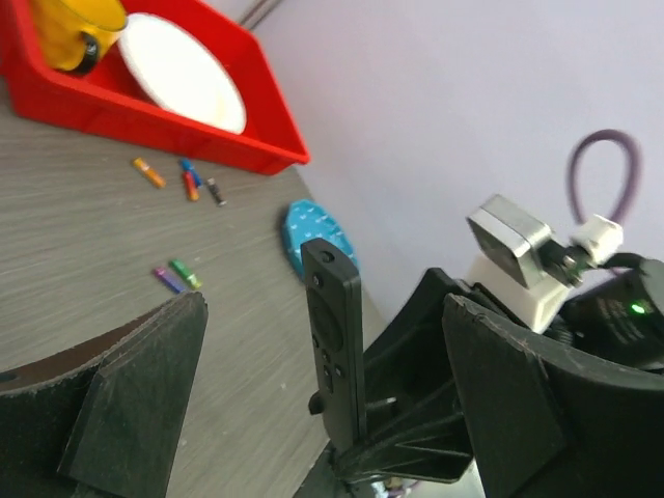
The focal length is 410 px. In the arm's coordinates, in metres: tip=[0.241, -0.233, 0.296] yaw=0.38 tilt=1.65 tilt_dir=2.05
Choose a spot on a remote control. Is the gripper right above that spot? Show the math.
Remote control: at (330, 272)
Going straight down, the gripper lands at: (11, 480)
Error right in the picture ~ 0.008 m
Error up in the picture ~ 0.022 m
Picture right, in the arm's axes = (cos(yaw), sin(yaw)) = (cos(0.38), sin(0.38)) = (0.929, 0.371)
Picture up, in the arm's axes = (-sin(yaw), cos(yaw)) = (-0.371, 0.929)
Move = error right * picture right + error up * picture up = 0.008 * (0.929, 0.371) + 0.022 * (-0.371, 0.929) = (-0.001, 0.023) m
Goal = tip + move = (0.241, -0.233) + (-0.001, 0.023) = (0.240, -0.210) m
Distance to move = sqrt((-0.001)**2 + 0.023**2) = 0.023 m
Lined up (within 0.02 m)? 0.023 >= 0.02, so no
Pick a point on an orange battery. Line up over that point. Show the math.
Orange battery: at (156, 178)
Going straight down, the gripper lands at: (11, 480)
Error right in the picture ~ -0.017 m, after correcting for the viewing angle (in raw pixels, the point is right of the landing spot)
Error up in the picture ~ 0.329 m
Picture right, in the arm's axes = (cos(yaw), sin(yaw)) = (cos(0.38), sin(0.38)) = (0.929, 0.371)
Picture up, in the arm's axes = (-sin(yaw), cos(yaw)) = (-0.371, 0.929)
Move = error right * picture right + error up * picture up = -0.017 * (0.929, 0.371) + 0.329 * (-0.371, 0.929) = (-0.138, 0.299) m
Goal = tip + move = (0.241, -0.233) + (-0.138, 0.299) = (0.103, 0.066) m
Distance to move = sqrt((-0.138)**2 + 0.299**2) = 0.329 m
Lined up before moving (within 0.02 m)? 0.329 >= 0.02, so no
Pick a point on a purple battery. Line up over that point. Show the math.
Purple battery: at (169, 279)
Going straight down, the gripper lands at: (11, 480)
Error right in the picture ~ 0.045 m
Error up in the picture ~ 0.208 m
Picture right, in the arm's axes = (cos(yaw), sin(yaw)) = (cos(0.38), sin(0.38)) = (0.929, 0.371)
Picture up, in the arm's axes = (-sin(yaw), cos(yaw)) = (-0.371, 0.929)
Move = error right * picture right + error up * picture up = 0.045 * (0.929, 0.371) + 0.208 * (-0.371, 0.929) = (-0.035, 0.210) m
Goal = tip + move = (0.241, -0.233) + (-0.035, 0.210) = (0.206, -0.023) m
Distance to move = sqrt((-0.035)**2 + 0.210**2) = 0.213 m
Lined up before moving (within 0.02 m)? 0.213 >= 0.02, so no
